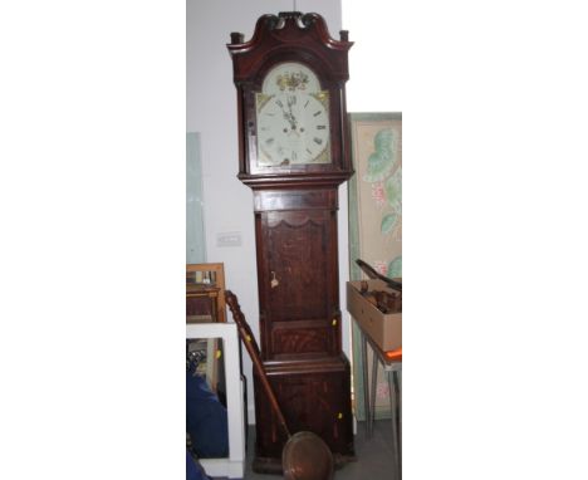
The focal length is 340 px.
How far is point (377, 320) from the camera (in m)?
1.35
